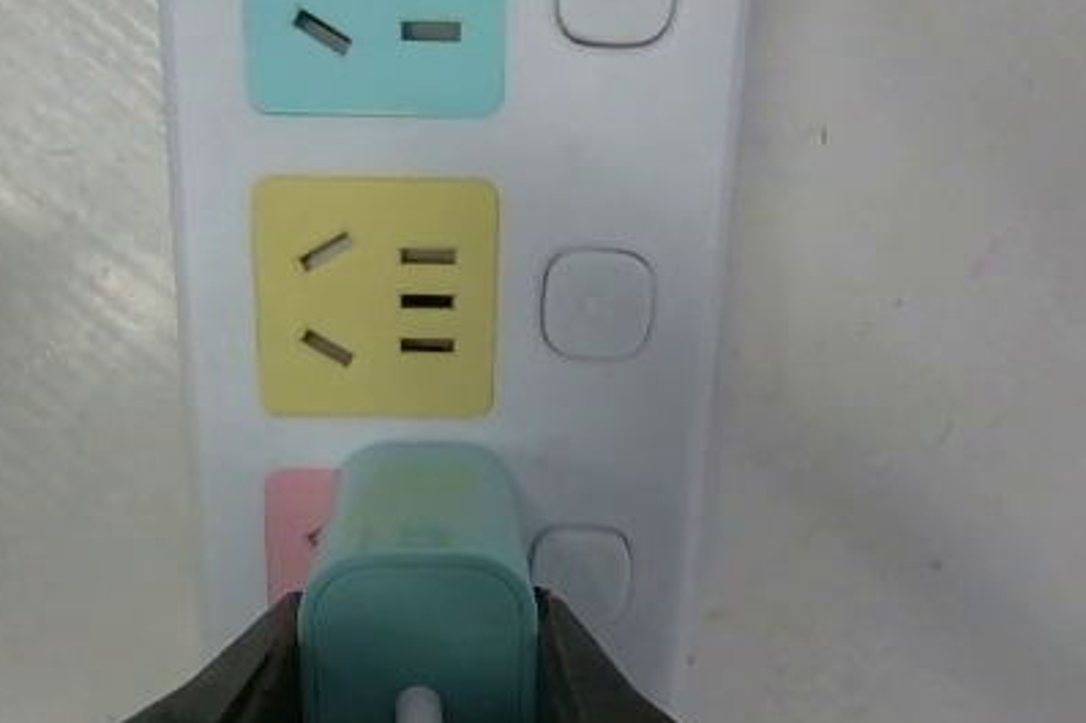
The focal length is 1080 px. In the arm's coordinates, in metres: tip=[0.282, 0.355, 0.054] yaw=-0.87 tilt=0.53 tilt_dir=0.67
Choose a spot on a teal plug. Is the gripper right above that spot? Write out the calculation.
Teal plug: pixel (418, 596)
Going straight down, the gripper lands at: (423, 621)
Error right in the image ≈ 0.000 m
Error up in the image ≈ 0.016 m
Image right, in the arm's axes = (cos(yaw), sin(yaw)) = (cos(-0.87), sin(-0.87)) = (0.645, -0.764)
Image up, in the arm's axes = (-sin(yaw), cos(yaw)) = (0.764, 0.645)
Move = error right × image right + error up × image up = 0.000 × (0.645, -0.764) + 0.016 × (0.764, 0.645) = (0.012, 0.010) m
Target = tip + move = (0.282, 0.355) + (0.012, 0.010) = (0.294, 0.365) m
Distance to move = √(0.012² + 0.010²) = 0.016 m
Lined up (within 0.02 m)? 0.016 < 0.02, so yes
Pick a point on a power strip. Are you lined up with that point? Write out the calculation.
Power strip: pixel (454, 55)
Going straight down, the gripper lands at: (423, 621)
Error right in the image ≈ 0.005 m
Error up in the image ≈ 0.074 m
Image right, in the arm's axes = (cos(yaw), sin(yaw)) = (cos(-0.87), sin(-0.87)) = (0.645, -0.764)
Image up, in the arm's axes = (-sin(yaw), cos(yaw)) = (0.764, 0.645)
Move = error right × image right + error up × image up = 0.005 × (0.645, -0.764) + 0.074 × (0.764, 0.645) = (0.060, 0.044) m
Target = tip + move = (0.282, 0.355) + (0.060, 0.044) = (0.342, 0.399) m
Distance to move = √(0.060² + 0.044²) = 0.074 m
Lined up (within 0.02 m)? 0.074 ≥ 0.02, so no
